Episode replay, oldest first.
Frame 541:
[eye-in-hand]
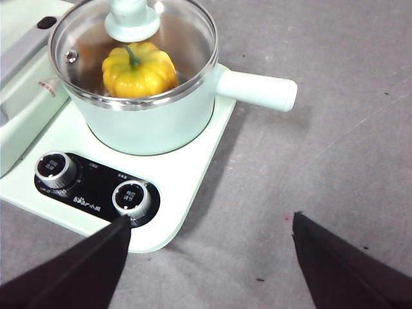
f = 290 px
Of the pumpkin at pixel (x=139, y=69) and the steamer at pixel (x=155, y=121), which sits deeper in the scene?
the pumpkin
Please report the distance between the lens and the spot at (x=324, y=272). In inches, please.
3.7 in
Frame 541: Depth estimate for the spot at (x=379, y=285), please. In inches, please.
2.8 in
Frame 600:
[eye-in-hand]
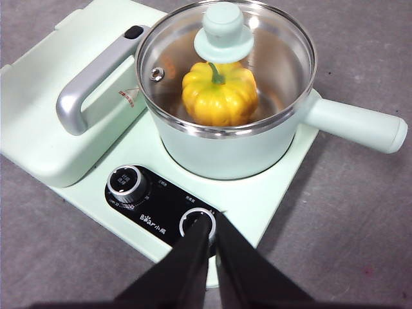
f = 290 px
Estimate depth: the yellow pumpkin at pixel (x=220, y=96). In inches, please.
11.3 in
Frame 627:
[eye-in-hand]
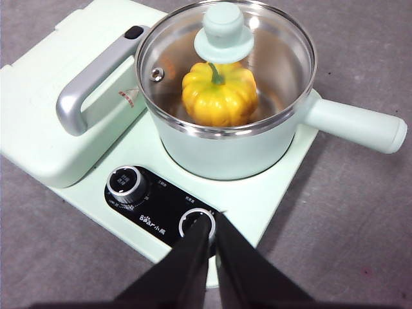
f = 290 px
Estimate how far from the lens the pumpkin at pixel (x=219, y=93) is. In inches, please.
11.4 in
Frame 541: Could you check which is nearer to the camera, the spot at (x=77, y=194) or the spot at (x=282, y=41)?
the spot at (x=77, y=194)
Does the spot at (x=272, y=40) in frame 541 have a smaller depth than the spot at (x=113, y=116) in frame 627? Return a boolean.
false
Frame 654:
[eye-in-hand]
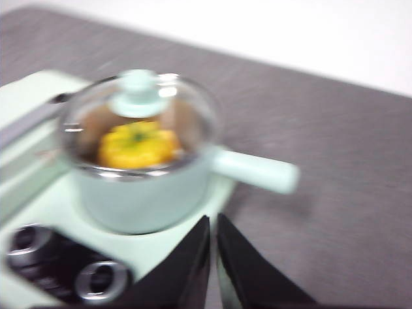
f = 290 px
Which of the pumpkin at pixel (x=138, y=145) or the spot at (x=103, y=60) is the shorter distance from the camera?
the pumpkin at pixel (x=138, y=145)
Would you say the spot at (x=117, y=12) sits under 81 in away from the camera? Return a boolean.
true
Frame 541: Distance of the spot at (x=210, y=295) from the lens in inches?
11.8 in
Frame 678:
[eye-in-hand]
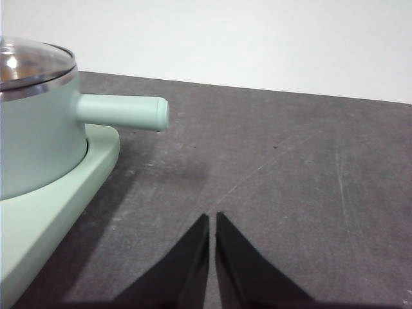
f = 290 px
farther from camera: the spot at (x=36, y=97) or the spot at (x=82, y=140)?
the spot at (x=82, y=140)
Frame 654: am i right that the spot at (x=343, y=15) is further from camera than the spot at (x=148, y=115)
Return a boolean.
true
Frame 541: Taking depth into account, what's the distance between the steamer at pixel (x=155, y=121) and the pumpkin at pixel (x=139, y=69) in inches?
3.1 in
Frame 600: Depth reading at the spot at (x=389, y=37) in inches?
18.1 in
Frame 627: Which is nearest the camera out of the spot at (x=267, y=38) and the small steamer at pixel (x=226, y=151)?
the small steamer at pixel (x=226, y=151)
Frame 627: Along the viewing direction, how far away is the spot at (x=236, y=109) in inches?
11.3 in
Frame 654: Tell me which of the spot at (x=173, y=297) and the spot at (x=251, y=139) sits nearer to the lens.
the spot at (x=173, y=297)
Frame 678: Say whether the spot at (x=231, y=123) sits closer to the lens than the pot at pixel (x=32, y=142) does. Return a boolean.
false
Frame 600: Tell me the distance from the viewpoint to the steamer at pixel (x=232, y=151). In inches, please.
9.6 in
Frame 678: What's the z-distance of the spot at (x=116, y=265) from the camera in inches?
10.0 in
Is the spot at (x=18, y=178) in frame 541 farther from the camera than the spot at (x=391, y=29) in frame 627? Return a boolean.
false
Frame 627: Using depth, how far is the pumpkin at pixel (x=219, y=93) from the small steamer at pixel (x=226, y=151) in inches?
2.9 in
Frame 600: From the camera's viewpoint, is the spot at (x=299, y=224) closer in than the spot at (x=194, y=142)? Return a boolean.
false
